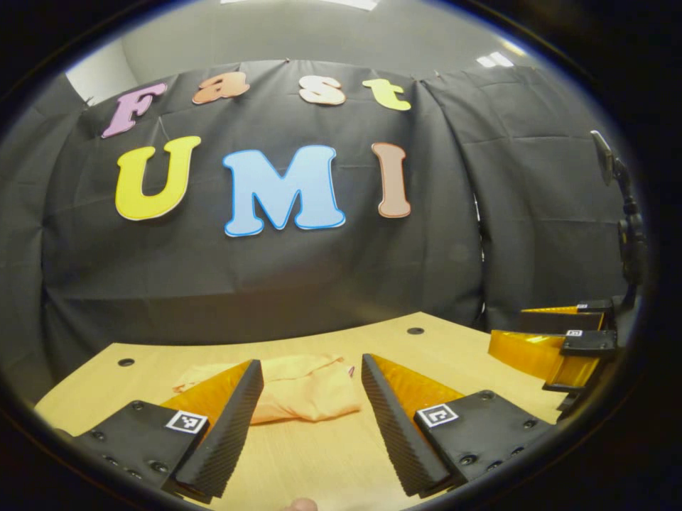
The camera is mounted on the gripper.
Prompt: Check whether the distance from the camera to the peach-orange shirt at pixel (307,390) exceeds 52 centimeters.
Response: no

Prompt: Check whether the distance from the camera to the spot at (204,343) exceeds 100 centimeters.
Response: no

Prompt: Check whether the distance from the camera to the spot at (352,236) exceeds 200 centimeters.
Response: no

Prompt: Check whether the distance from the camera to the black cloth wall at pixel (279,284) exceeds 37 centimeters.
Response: yes

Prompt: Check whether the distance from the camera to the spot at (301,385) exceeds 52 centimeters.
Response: no

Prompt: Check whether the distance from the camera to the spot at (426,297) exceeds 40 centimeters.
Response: yes

